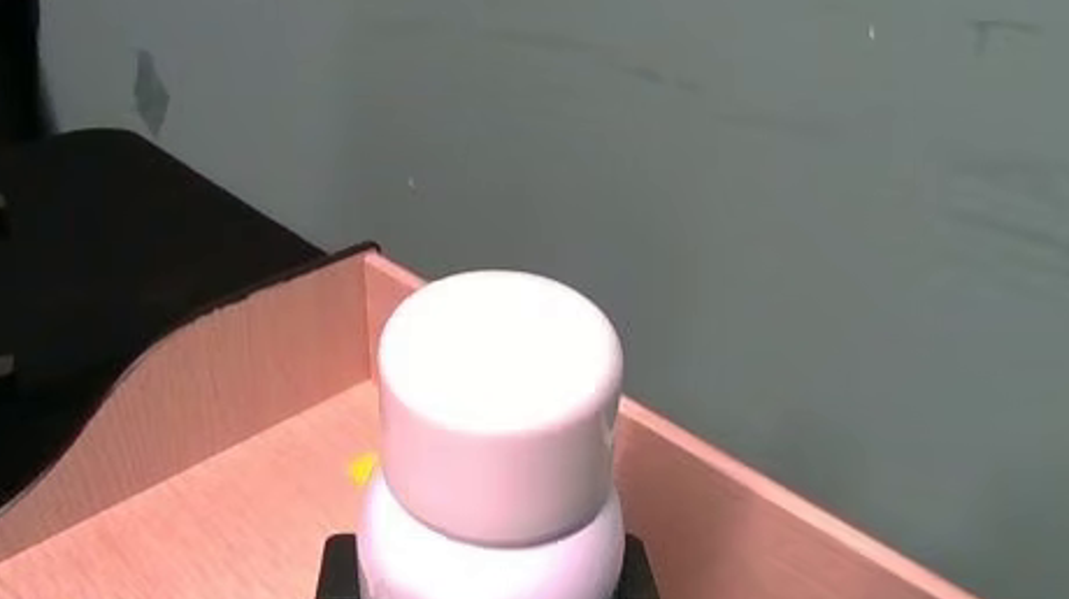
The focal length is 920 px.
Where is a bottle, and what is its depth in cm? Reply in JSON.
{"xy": [489, 530], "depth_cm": 12.0}
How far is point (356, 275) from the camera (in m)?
0.322
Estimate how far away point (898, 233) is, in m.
0.309
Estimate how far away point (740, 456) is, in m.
0.396
